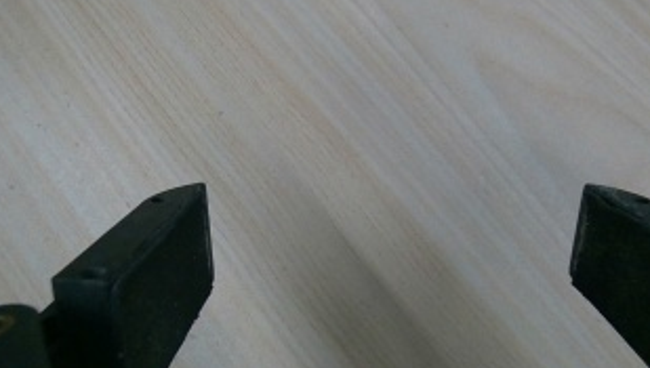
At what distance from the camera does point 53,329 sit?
0.067 m

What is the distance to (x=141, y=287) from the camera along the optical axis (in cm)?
7.1

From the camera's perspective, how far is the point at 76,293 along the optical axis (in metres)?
0.065

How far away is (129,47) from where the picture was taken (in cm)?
15.8

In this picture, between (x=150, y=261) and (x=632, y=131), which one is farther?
(x=632, y=131)

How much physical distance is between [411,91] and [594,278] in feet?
0.273

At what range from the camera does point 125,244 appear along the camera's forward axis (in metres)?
0.074

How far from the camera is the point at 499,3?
0.154m

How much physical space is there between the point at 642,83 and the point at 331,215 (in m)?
0.113

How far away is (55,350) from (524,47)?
0.152m

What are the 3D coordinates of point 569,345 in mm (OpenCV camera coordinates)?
(73, 49, 133)

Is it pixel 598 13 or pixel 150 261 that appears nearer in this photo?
pixel 150 261

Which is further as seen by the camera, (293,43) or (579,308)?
(293,43)

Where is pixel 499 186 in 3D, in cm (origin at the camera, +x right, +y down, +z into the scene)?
(5.6, 0.1, 14.3)

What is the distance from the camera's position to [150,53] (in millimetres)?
157

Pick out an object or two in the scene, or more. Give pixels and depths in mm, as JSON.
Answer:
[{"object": "table", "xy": [348, 85], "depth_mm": 151}]

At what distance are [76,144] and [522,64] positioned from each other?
150 mm

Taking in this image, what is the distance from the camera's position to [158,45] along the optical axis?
157mm
